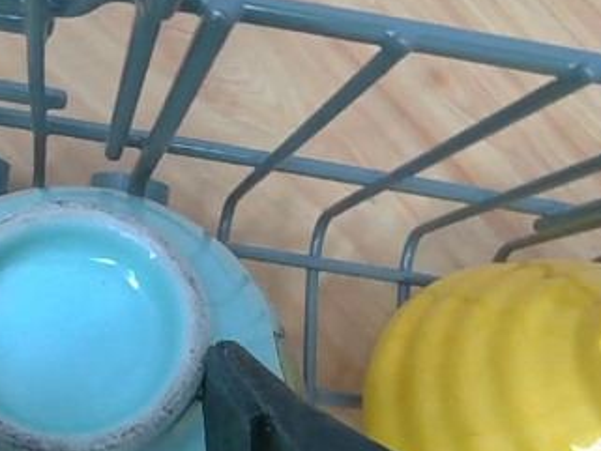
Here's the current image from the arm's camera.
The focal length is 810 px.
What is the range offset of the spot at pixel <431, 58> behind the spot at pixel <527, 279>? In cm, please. 9.6 cm
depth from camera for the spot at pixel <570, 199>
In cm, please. 32.9 cm
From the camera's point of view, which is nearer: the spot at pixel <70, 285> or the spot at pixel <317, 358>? the spot at pixel <70, 285>
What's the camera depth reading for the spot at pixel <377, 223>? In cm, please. 30.3 cm
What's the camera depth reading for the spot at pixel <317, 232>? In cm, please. 29.1 cm
